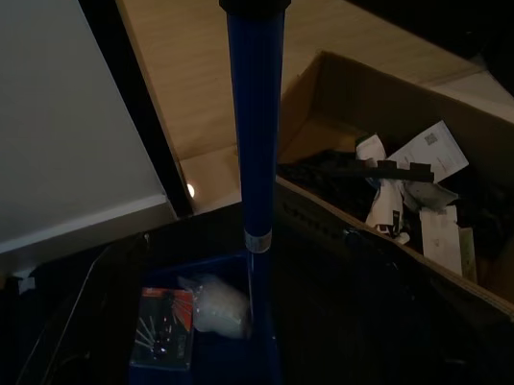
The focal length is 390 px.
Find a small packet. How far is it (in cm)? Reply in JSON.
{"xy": [162, 326], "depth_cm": 61.6}
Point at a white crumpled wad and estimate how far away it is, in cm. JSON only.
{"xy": [221, 308], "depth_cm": 59.3}
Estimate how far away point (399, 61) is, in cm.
88.0
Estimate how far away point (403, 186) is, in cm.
65.7
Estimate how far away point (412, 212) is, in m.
0.648
